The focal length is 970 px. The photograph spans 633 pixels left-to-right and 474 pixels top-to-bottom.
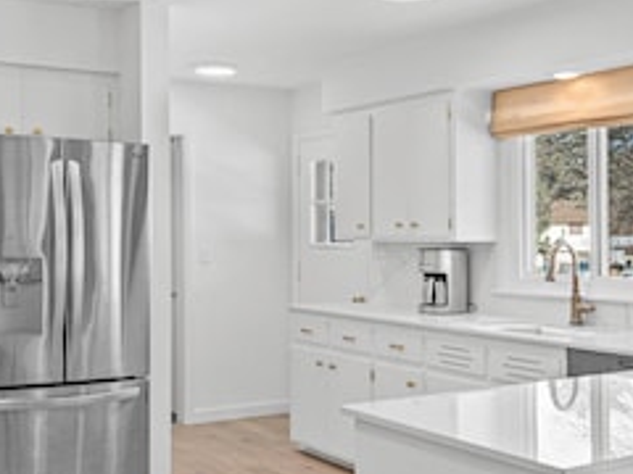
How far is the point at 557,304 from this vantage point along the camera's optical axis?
5.07 metres

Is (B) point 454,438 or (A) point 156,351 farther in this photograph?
(A) point 156,351

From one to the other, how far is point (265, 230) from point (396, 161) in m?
1.87

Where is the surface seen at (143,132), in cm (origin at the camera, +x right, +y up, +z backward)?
(-82, 48, -458)

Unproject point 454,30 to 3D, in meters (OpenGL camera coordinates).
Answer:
(0.73, 1.09, -5.35)

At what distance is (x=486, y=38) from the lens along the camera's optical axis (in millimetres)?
5159

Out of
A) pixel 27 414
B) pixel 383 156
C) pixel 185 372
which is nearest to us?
pixel 27 414

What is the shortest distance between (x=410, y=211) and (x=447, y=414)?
3.39m

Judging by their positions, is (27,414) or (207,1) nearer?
(27,414)

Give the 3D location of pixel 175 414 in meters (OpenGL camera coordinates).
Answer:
(-1.03, -1.30, -6.95)

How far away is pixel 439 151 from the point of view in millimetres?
5431

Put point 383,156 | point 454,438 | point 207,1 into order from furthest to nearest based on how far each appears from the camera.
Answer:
point 383,156
point 207,1
point 454,438

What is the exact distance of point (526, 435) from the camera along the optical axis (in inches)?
81.8

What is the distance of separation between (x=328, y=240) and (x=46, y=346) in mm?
3417

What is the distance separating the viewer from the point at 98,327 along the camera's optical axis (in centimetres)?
417

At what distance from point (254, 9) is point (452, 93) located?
1197mm

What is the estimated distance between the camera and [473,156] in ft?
17.7

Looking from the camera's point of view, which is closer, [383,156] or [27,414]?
[27,414]

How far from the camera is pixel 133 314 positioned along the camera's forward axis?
168 inches

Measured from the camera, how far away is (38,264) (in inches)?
158

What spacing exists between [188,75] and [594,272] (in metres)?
3.04

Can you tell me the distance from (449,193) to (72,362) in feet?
7.57

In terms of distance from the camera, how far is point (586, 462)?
1844 mm
